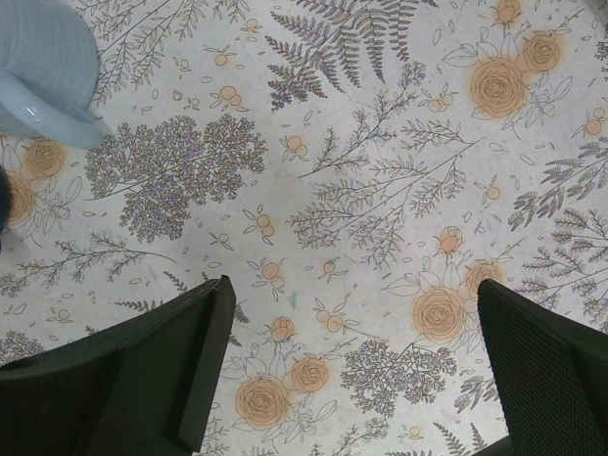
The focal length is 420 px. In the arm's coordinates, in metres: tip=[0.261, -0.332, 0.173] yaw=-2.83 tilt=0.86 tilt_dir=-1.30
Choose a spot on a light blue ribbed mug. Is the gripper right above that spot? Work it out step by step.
Light blue ribbed mug: at (19, 40)
Going straight down, the gripper lands at: (347, 252)
Offset right in the image ≈ -0.185 m
Offset up in the image ≈ 0.124 m
Image right, in the arm's axes = (cos(yaw), sin(yaw)) = (cos(-2.83), sin(-2.83)) = (-0.952, -0.307)
Image up, in the arm's axes = (-sin(yaw), cos(yaw)) = (0.307, -0.952)
Move = offset right × image right + offset up × image up = -0.185 × (-0.952, -0.307) + 0.124 × (0.307, -0.952) = (0.214, -0.061) m
Goal = tip + move = (0.261, -0.332) + (0.214, -0.061) = (0.475, -0.393) m
Length of the move = √(0.214² + (-0.061)²) = 0.223 m
Lined up (within 0.02 m)? 0.223 ≥ 0.02, so no
